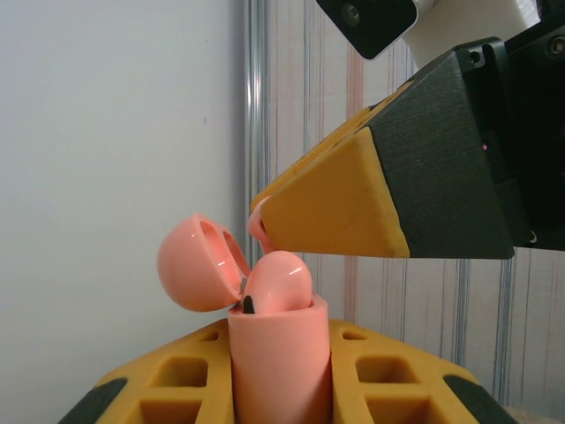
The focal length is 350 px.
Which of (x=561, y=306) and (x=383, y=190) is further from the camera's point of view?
(x=561, y=306)

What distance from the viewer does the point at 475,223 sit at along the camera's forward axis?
3.65 inches

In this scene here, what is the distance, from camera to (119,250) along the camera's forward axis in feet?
2.092

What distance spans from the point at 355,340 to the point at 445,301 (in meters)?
0.713

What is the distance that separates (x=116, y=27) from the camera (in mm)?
605

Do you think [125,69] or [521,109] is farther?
[125,69]

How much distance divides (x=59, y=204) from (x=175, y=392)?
583 mm

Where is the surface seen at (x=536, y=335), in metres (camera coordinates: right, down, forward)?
(0.469, 0.225, 0.625)

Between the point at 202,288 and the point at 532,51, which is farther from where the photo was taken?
the point at 532,51

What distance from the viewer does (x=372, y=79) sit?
0.729m

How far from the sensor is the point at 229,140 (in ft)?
2.932

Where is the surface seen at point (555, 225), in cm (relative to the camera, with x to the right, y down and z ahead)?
(8.1, 0.4, 10.0)

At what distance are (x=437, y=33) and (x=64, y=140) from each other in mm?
568

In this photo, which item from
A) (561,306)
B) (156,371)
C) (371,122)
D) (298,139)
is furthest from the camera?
(298,139)

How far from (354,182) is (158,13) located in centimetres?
75.0

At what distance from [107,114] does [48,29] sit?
0.467 feet

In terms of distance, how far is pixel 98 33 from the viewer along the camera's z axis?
0.577 metres

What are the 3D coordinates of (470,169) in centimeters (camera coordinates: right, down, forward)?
(5.1, -1.1, 9.2)

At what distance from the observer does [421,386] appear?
6.1cm

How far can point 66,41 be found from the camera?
0.534 m

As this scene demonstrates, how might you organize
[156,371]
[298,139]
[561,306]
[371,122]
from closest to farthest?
[156,371], [371,122], [561,306], [298,139]

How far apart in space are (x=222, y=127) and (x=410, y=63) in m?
0.451

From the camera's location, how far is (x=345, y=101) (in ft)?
2.505
